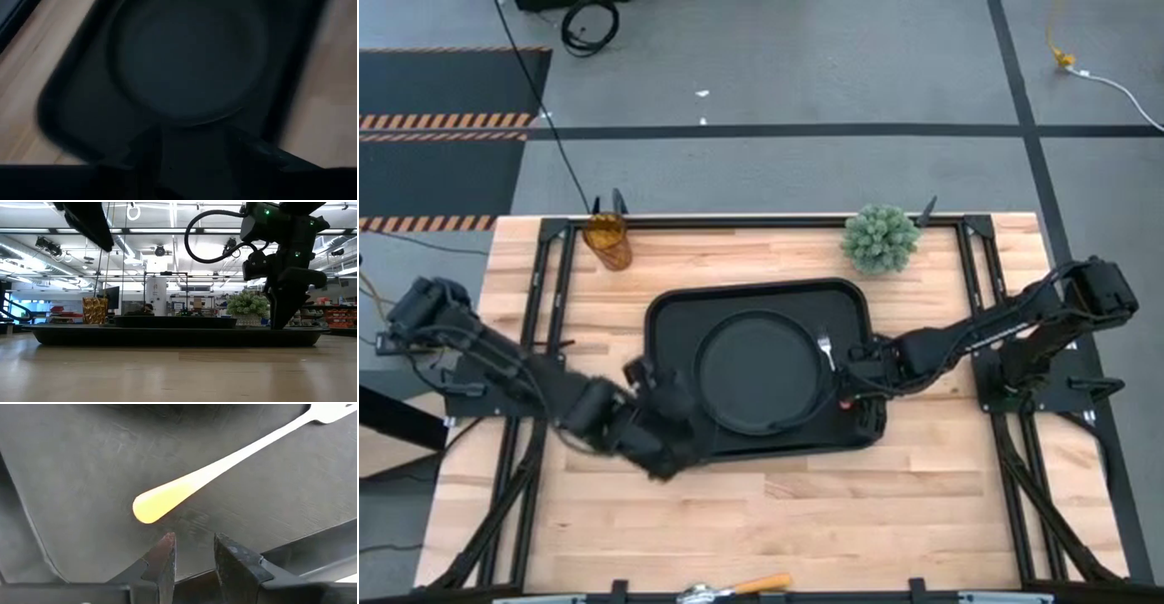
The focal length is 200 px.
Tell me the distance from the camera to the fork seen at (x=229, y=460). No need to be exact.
About 13 cm

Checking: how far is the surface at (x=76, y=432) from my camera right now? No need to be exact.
About 12 cm

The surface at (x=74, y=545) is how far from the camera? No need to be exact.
About 12 cm

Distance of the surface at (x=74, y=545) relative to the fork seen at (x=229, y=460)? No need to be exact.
About 11 cm

